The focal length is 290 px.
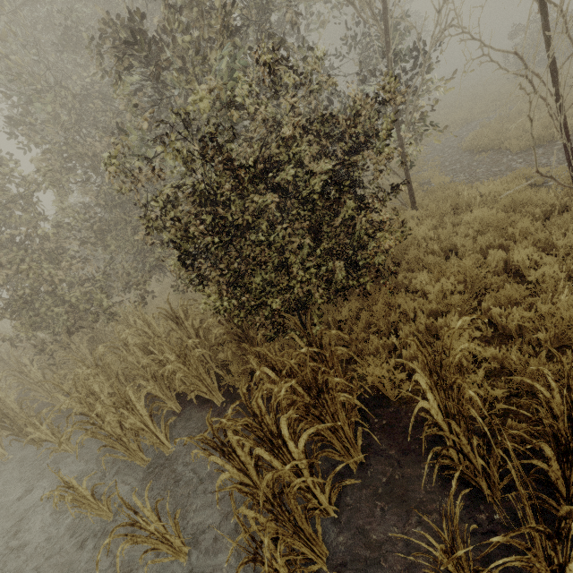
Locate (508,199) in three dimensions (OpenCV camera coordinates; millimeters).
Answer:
(4699, -1844, 6051)

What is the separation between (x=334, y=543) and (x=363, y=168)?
17.1 ft

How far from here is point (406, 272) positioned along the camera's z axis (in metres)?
6.40

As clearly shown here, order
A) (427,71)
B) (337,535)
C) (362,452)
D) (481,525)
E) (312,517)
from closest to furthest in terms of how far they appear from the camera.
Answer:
(481,525) → (337,535) → (312,517) → (362,452) → (427,71)

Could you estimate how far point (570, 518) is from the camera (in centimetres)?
128

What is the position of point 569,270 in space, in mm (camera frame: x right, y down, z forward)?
(4296, -238, 4344)

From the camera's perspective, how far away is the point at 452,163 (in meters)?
11.7

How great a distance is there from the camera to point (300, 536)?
8.46 ft

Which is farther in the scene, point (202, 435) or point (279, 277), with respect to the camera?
point (279, 277)

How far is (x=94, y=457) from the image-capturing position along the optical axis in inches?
225

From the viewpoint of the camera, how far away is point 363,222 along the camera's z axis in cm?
439

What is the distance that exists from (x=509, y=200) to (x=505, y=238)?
1016 millimetres

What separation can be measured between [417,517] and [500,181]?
8216 millimetres

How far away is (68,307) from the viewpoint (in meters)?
7.64

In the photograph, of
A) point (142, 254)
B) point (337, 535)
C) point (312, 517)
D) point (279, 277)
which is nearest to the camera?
point (337, 535)

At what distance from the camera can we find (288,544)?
2.28 meters

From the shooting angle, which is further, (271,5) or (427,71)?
(427,71)

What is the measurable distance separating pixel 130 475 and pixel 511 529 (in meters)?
5.35

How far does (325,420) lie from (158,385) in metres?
3.76

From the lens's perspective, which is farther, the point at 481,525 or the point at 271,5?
the point at 271,5

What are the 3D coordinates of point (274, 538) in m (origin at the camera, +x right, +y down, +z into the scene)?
(-0.10, 2.17, 2.47)

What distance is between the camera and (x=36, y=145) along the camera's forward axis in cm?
799

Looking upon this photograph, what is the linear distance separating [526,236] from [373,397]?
412 centimetres
